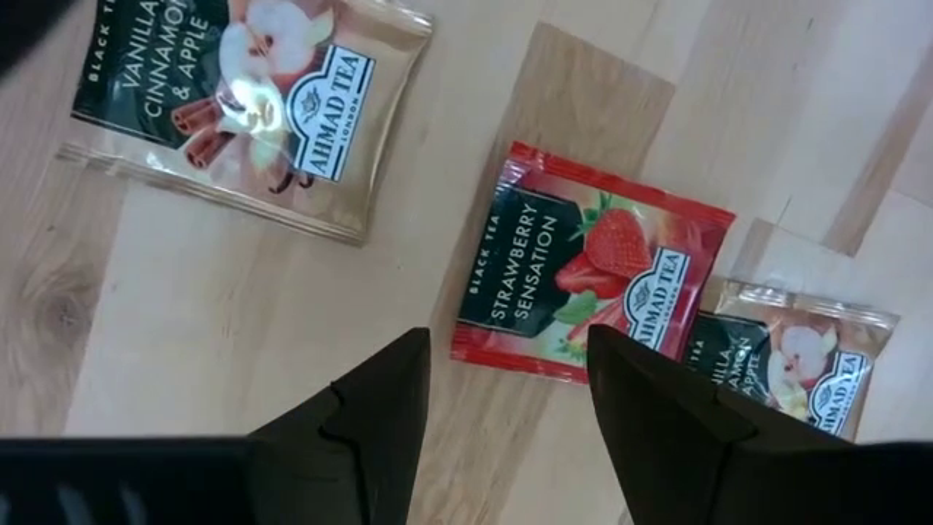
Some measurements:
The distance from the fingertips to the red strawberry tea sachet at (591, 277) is 1.8 inches.
